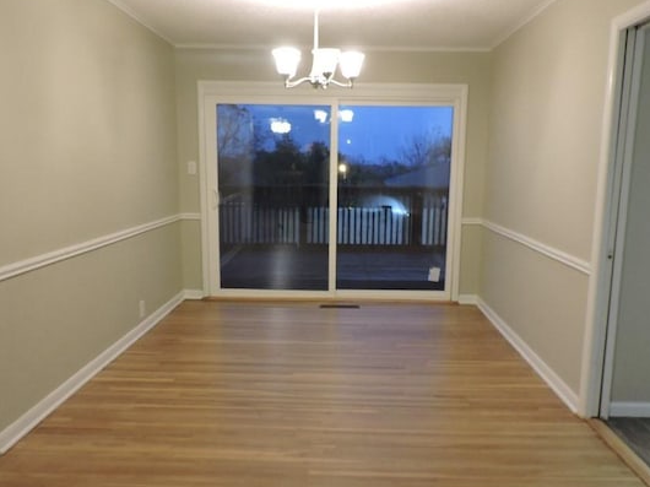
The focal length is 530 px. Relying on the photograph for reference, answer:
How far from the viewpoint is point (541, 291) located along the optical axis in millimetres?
3503

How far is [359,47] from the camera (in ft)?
16.2

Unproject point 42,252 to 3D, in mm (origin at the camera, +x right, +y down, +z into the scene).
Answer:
(-1465, 46, 2781)

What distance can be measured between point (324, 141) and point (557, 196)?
256 cm

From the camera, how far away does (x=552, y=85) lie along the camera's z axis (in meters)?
3.41

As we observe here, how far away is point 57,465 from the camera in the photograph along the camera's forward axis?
2.35 meters

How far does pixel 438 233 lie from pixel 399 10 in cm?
232

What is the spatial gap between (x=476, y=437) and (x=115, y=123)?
3017 millimetres

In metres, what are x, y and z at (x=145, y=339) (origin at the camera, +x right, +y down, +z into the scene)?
(-1.38, 0.74, 4.09)

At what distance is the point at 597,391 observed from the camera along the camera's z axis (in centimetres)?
283

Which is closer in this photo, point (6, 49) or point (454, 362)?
point (6, 49)

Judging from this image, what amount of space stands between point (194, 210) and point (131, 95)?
4.97 ft

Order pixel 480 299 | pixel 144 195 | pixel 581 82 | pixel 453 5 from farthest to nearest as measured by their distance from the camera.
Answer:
pixel 480 299, pixel 144 195, pixel 453 5, pixel 581 82

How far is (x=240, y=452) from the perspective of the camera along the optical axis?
2484 mm

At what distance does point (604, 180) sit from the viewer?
105 inches

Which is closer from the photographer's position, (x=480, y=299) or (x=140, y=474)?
(x=140, y=474)

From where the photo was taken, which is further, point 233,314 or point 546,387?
point 233,314

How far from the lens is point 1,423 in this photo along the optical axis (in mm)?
2477

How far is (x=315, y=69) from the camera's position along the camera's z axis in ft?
10.7

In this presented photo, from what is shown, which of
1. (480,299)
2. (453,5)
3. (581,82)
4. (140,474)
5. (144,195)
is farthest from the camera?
(480,299)

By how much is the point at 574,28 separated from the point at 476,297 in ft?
9.39

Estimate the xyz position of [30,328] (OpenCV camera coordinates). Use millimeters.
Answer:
(-1487, 428, 2694)

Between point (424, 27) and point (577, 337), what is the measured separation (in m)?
2.63
